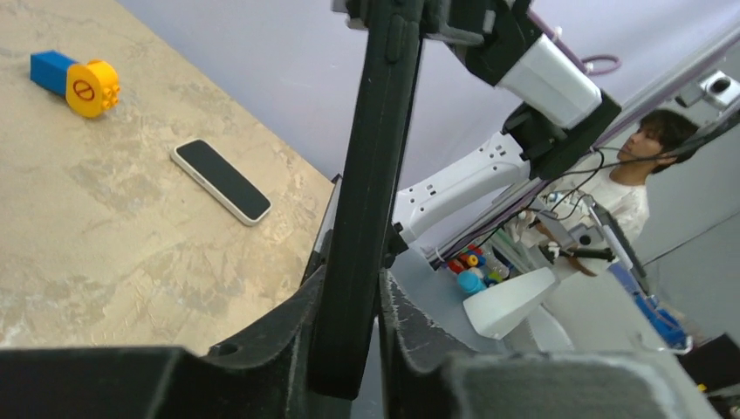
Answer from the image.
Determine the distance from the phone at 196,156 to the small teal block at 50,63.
183mm
